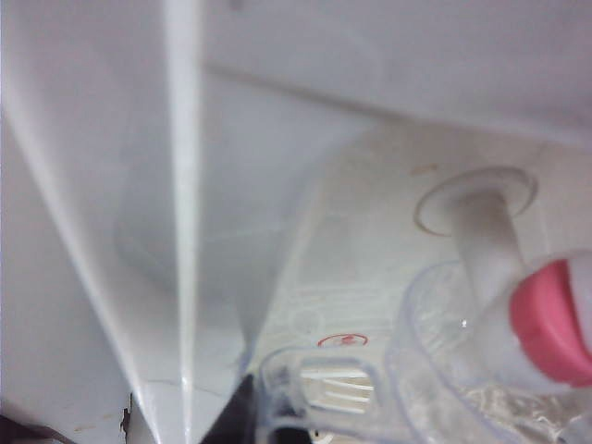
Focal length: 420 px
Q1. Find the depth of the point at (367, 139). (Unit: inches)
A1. approximately 4.8 in

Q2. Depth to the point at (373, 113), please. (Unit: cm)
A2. approximately 11.9 cm

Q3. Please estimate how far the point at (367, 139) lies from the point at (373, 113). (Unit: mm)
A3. approximately 8 mm

